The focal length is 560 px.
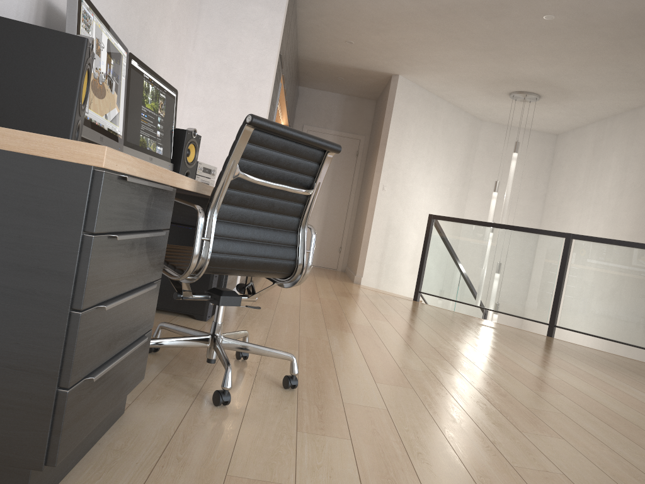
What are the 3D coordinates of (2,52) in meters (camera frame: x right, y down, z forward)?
(-0.87, -0.52, 1.52)

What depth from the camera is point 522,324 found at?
347 inches

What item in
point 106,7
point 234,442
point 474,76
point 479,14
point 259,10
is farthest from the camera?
point 474,76

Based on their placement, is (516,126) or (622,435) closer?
(622,435)

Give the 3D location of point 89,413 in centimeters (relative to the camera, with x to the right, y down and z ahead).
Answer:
(-52, 38, 124)

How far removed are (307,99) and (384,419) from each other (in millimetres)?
7128

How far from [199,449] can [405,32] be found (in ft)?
16.3

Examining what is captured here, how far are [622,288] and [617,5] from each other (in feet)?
7.74

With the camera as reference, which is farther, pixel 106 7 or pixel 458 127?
pixel 458 127

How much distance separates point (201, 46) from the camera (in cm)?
402

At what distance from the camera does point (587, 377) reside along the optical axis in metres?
3.63

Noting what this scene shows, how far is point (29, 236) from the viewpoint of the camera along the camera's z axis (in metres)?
1.07

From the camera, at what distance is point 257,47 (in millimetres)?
4031

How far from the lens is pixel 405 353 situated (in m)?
3.34

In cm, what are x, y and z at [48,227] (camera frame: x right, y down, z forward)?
(-52, -3, 107)

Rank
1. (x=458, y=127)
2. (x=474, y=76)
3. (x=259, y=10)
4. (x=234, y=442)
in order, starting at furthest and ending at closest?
1. (x=458, y=127)
2. (x=474, y=76)
3. (x=259, y=10)
4. (x=234, y=442)

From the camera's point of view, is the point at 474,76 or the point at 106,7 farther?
the point at 474,76

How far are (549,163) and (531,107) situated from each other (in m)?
1.62

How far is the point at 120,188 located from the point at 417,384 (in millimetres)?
1905

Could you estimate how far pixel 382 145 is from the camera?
712cm

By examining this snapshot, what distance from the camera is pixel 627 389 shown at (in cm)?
345

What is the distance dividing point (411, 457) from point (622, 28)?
434 centimetres

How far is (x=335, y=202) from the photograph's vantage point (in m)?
8.67
